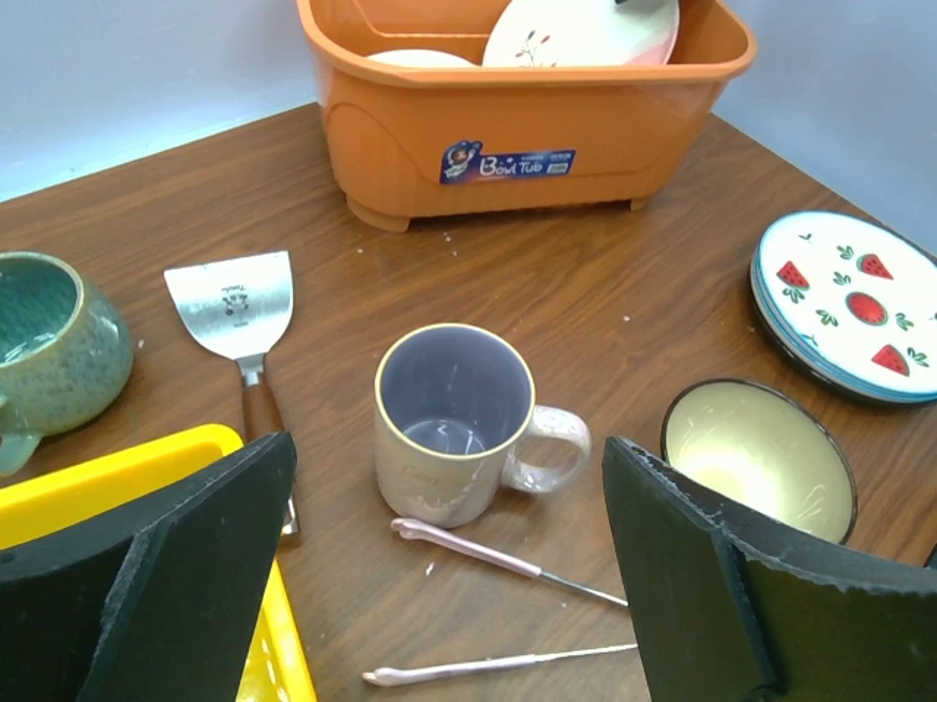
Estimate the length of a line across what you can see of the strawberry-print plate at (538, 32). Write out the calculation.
Physical size ≈ 19.9 cm
Opposite edges: (492, 33), (677, 33)
Apparent size = 677 - 492 = 185 px
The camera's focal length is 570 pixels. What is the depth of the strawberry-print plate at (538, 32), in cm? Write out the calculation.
Distance from the camera = focal length * physical size / apparent size = 570 * 19.9 / 185 = 61.3 cm
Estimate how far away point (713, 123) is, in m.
0.722
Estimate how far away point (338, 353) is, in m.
0.445
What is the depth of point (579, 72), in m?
0.419
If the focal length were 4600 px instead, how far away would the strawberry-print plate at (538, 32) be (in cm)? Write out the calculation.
Distance from the camera = focal length * physical size / apparent size = 4600 * 19.9 / 185 = 494.8 cm
